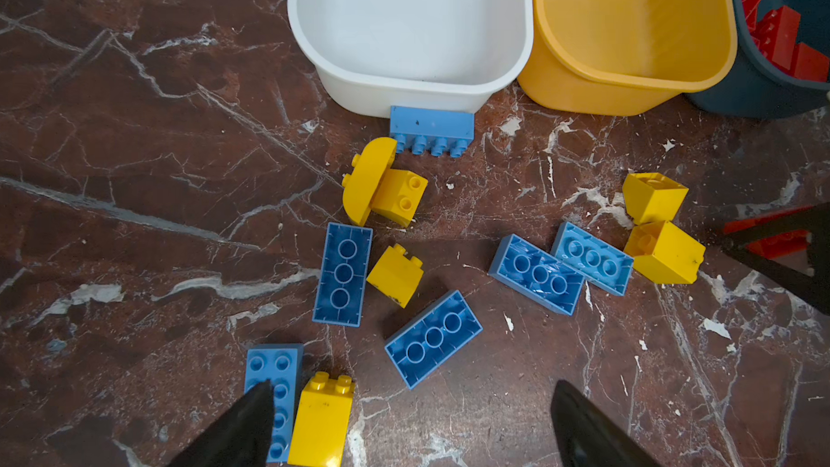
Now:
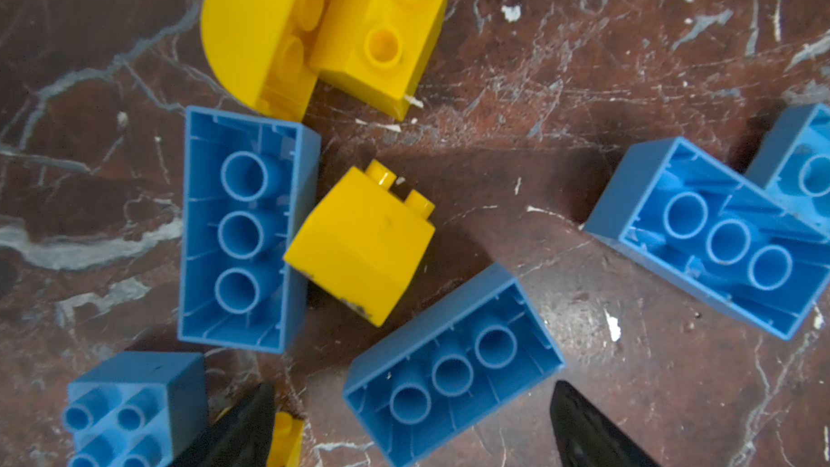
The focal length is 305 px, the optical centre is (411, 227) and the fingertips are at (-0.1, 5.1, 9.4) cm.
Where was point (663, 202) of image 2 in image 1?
[512, 258]
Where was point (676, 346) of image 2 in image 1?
[540, 333]
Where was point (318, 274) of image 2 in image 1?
[380, 286]
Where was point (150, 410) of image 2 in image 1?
[290, 362]
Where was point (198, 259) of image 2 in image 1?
[325, 284]
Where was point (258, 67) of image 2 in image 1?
[362, 210]
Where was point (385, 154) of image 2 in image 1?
[400, 241]
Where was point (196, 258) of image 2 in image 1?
[324, 283]
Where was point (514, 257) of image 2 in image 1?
[459, 288]
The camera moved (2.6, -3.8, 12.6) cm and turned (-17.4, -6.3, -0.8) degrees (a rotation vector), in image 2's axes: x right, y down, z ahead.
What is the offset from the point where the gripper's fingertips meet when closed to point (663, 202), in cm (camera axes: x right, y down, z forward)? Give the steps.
In image 1: (512, 258)
Lens distortion: small
Corrected for the turn = (512, 258) rotated by (17.4, 6.3, 0.8) degrees = (553, 165)
Parallax in x = 553 - 663 = -110 px
Pixels from centre = 553 - 411 = 142 px
Depth = (focal length * move right - pixels from centre * move ahead) / parallax = (305 * 2.6 - 142 * 12.6) / (-110) = (793 - 1789.2) / (-110) = -996.2 / (-110) = 9.1 cm
Right of the camera = (x - centre x) * depth / focal length = (663 - 411) * 9.1 / 305 = 7.5 cm
Down from the camera = (y - centre y) * depth / focal length = (202 - 227) * 9.1 / 305 = -0.7 cm
From the fingertips = (right, down, depth) - fingertips = (7.5, -0.7, 9.1) - (-0.1, 5.1, 9.4) = (7.6, -5.8, -0.3) cm
Is that point where the fingertips would close? no
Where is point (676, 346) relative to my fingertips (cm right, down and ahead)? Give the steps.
In image 1: (540, 333)
Lens distortion: small
Corrected for the turn = (540, 333) rotated by (17.4, 6.3, 0.8) degrees = (572, 241)
Parallax in y = 241 - 346 = -105 px
Pixels from centre = 241 - 227 = 14 px
Depth = (focal length * move down - pixels from centre * move ahead) / parallax = (305 * (-3.8) - 14 * 12.6) / (-105) = (-1159 - 176.4) / (-105) = -1335.4 / (-105) = 12.7 cm
Right of the camera ~ 11.0 cm
Down from the camera ~ 4.7 cm
From the fingertips = (right, down, depth) - fingertips = (11.0, 4.7, 12.7) - (-0.1, 5.1, 9.4) = (11.1, -0.4, 3.3) cm
Is that point where the fingertips would close? no
